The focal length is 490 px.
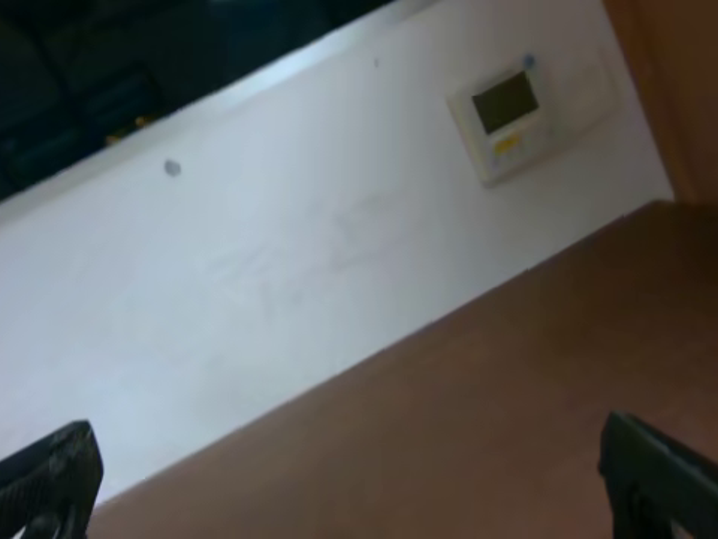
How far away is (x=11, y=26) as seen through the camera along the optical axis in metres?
0.521

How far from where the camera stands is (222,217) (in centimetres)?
58.3

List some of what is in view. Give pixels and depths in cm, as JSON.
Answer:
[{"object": "small wall panel", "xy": [513, 110], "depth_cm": 63.4}]

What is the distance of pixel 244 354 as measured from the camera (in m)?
0.622

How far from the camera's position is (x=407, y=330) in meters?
0.669

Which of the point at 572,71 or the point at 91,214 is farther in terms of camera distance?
the point at 572,71

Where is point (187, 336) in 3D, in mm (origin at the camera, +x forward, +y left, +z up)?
(600, 216, -84)

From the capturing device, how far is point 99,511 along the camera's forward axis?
59.7 centimetres

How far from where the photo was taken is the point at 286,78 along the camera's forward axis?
571mm

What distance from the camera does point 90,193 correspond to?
54.4 cm

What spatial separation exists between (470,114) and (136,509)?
63.3cm

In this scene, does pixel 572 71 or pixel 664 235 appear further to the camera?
pixel 572 71

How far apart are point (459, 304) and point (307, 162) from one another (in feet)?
0.932

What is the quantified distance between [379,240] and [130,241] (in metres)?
0.306

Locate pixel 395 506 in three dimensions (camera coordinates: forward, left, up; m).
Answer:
(0.397, -0.029, -0.193)

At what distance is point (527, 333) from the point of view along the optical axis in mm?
546

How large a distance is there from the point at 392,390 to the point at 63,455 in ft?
1.637

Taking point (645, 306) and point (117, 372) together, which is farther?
point (117, 372)
